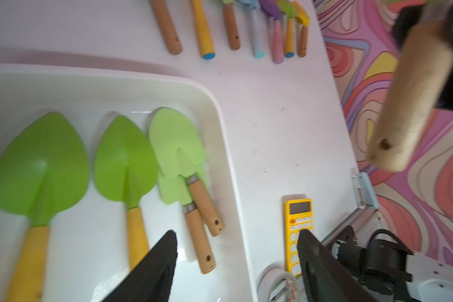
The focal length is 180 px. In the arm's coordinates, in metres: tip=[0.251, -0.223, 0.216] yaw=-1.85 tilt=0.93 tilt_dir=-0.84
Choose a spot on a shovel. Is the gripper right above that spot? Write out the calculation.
Shovel: at (40, 178)
Where the gripper would land: (156, 213)
Error right in the picture ≈ -0.117 m
Error up in the picture ≈ 0.038 m
Picture right, in the arm's axes = (cos(yaw), sin(yaw)) = (cos(-1.85), sin(-1.85)) = (-0.276, -0.961)
Picture up, in the arm's axes = (-sin(yaw), cos(yaw)) = (0.961, -0.276)
Move = error right × picture right + error up × picture up = -0.117 × (-0.276, -0.961) + 0.038 × (0.961, -0.276) = (0.069, 0.102) m
Target = tip + move = (0.251, -0.223) + (0.069, 0.102) = (0.320, -0.121) m
Length of the move = √(0.069² + 0.102²) = 0.123 m
Lined up (within 0.02 m)? 0.123 ≥ 0.02, so no
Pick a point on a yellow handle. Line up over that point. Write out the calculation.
Yellow handle: at (136, 233)
Where the gripper would land: (156, 213)
Error right in the picture ≈ -0.024 m
Error up in the picture ≈ -0.019 m
Picture right, in the arm's axes = (cos(yaw), sin(yaw)) = (cos(-1.85), sin(-1.85)) = (-0.276, -0.961)
Picture up, in the arm's axes = (-sin(yaw), cos(yaw)) = (0.961, -0.276)
Move = error right × picture right + error up × picture up = -0.024 × (-0.276, -0.961) + (-0.019) × (0.961, -0.276) = (-0.012, 0.028) m
Target = tip + move = (0.251, -0.223) + (-0.012, 0.028) = (0.239, -0.195) m
Length of the move = √((-0.012)² + 0.028²) = 0.030 m
Lined up to begin with (within 0.02 m)? 0.030 ≥ 0.02, so no
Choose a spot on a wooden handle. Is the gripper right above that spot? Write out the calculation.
Wooden handle: at (426, 62)
Where the gripper would land: (156, 213)
Error right in the picture ≈ 0.074 m
Error up in the picture ≈ 0.089 m
Picture right, in the arm's axes = (cos(yaw), sin(yaw)) = (cos(-1.85), sin(-1.85)) = (-0.276, -0.961)
Picture up, in the arm's axes = (-sin(yaw), cos(yaw)) = (0.961, -0.276)
Move = error right × picture right + error up × picture up = 0.074 × (-0.276, -0.961) + 0.089 × (0.961, -0.276) = (0.065, -0.096) m
Target = tip + move = (0.251, -0.223) + (0.065, -0.096) = (0.316, -0.319) m
Length of the move = √(0.065² + (-0.096)²) = 0.116 m
Lined up (within 0.02 m)? 0.116 ≥ 0.02, so no
